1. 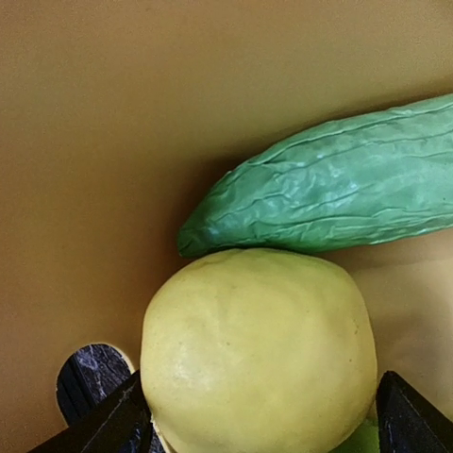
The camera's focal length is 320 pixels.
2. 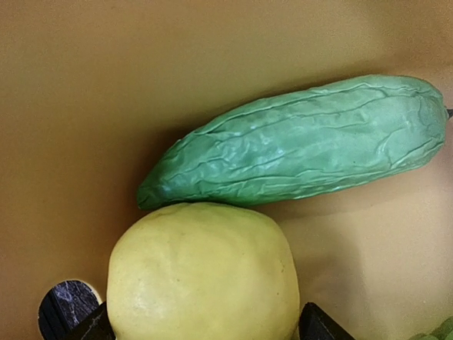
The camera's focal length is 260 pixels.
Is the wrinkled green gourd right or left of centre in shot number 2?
Right.
